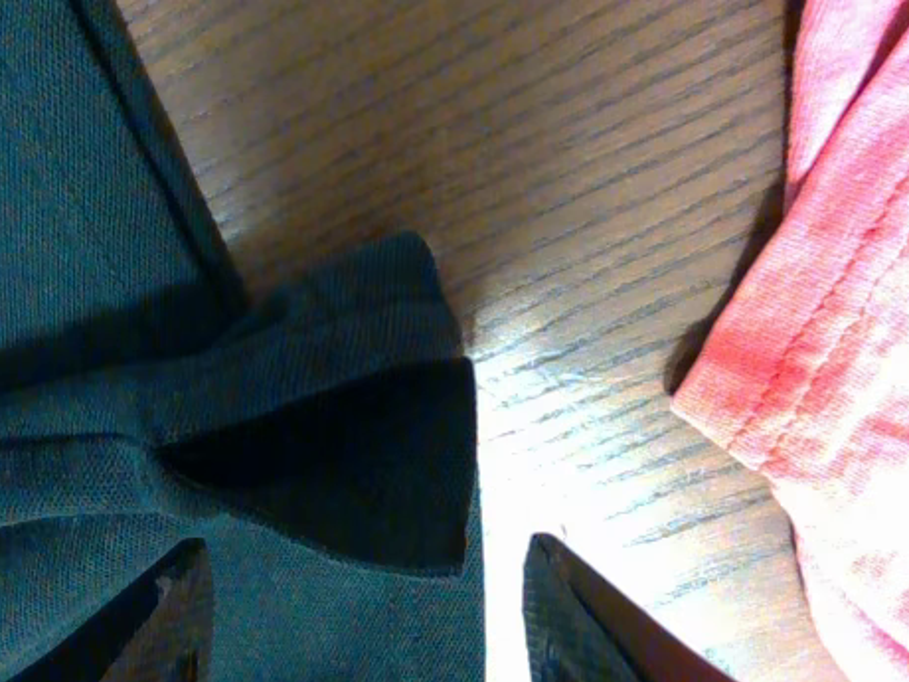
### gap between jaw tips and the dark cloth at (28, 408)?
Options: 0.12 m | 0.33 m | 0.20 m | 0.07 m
0.07 m

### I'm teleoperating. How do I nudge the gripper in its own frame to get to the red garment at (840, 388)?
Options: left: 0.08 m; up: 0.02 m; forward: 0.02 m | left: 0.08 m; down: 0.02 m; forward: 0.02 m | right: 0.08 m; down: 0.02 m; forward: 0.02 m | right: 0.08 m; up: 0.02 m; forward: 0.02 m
right: 0.08 m; up: 0.02 m; forward: 0.02 m

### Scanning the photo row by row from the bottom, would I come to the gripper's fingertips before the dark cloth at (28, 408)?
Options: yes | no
yes

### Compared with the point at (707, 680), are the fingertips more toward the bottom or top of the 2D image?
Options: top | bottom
top

